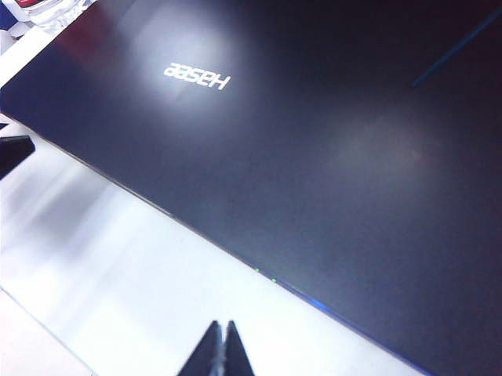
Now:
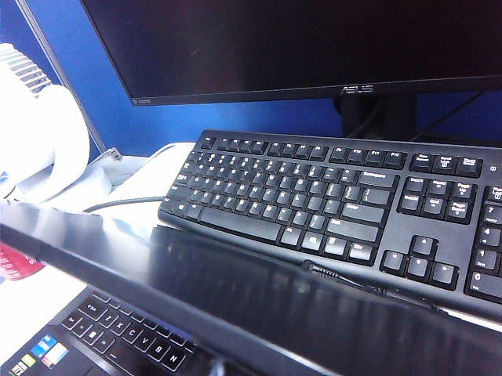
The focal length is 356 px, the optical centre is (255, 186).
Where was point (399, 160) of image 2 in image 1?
out of view
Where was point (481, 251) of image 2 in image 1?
out of view
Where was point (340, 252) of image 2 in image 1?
out of view
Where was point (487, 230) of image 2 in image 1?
out of view
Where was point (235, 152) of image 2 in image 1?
out of view
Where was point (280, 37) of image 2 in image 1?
out of view
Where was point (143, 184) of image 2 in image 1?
out of view
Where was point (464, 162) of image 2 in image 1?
out of view
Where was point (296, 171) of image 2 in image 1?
out of view
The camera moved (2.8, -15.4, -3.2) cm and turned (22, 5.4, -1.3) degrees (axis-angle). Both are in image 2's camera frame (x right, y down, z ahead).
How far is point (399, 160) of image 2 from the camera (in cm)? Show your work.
Match in image 1: out of view, so can't triangulate
Depth by eye: about 34.7 cm
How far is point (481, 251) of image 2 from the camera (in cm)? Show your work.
Match in image 1: out of view, so can't triangulate
Depth by eye: about 27.7 cm
